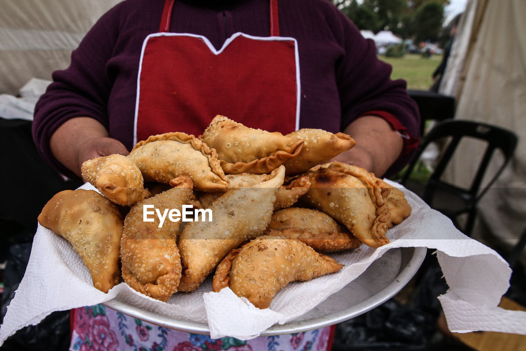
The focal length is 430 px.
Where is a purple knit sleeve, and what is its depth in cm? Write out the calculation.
Location: (77, 88)
Endpoints: (42, 156), (116, 6)
Apparent size = √((116 - 42)² + (156 - 6)²) = 167 px
True size ≈ 27.6 cm
Depth = focal length · true size / apparent size = 430 · 27.6 / 167 = 71.1 cm
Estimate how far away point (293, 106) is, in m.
0.645
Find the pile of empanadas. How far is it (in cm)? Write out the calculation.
Location: (222, 210)
Endpoints: (41, 223), (404, 197)
Apparent size = √((404 - 41)² + (223 - 197)²) = 364 px
True size ≈ 41.0 cm
Depth = focal length · true size / apparent size = 430 · 41.0 / 364 = 48.4 cm
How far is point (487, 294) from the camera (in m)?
0.434
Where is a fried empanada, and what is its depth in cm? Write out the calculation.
Location: (269, 267)
Endpoints: (214, 278), (333, 258)
Apparent size = √((333 - 214)² + (278 - 258)²) = 121 px
True size ≈ 12.8 cm
Depth = focal length · true size / apparent size = 430 · 12.8 / 121 = 45.5 cm
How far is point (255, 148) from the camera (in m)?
0.501
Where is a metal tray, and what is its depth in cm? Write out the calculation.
Location: (330, 308)
Endpoints: (107, 305), (414, 274)
Apparent size = √((414 - 107)² + (305 - 274)²) = 309 px
True size ≈ 32.7 cm
Depth = focal length · true size / apparent size = 430 · 32.7 / 309 = 45.5 cm
